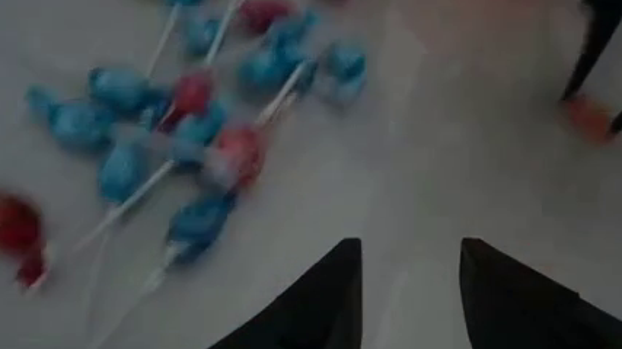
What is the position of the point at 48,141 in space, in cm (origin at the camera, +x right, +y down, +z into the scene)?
(-11.3, -1.4, 22.0)

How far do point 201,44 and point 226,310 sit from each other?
135mm

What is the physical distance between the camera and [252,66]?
0.810ft

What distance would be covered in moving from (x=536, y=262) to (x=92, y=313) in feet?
0.720

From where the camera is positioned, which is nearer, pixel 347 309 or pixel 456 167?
pixel 347 309

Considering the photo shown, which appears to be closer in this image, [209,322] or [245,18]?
[209,322]

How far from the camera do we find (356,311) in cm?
9.5

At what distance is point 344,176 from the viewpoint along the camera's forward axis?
250mm

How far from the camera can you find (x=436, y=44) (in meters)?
0.323

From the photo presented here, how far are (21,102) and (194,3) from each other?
10.1cm

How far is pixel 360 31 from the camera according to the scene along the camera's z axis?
30.9cm

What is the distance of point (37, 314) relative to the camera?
0.186 metres

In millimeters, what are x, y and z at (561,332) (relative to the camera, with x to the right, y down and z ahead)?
(34, 22, 60)

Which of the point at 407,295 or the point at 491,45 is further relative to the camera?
the point at 491,45

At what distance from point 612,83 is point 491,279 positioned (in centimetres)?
36.1

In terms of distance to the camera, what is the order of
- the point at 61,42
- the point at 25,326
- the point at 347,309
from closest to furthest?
1. the point at 347,309
2. the point at 25,326
3. the point at 61,42

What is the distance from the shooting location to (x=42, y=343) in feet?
0.597

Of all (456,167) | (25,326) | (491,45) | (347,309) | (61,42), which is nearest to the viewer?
(347,309)

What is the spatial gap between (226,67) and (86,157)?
0.260 feet

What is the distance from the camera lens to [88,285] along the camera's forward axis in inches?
7.68

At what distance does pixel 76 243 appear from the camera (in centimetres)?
20.2

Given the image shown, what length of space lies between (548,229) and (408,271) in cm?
10.1

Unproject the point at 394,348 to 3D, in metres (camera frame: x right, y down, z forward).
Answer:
(0.038, 0.079, 0.211)
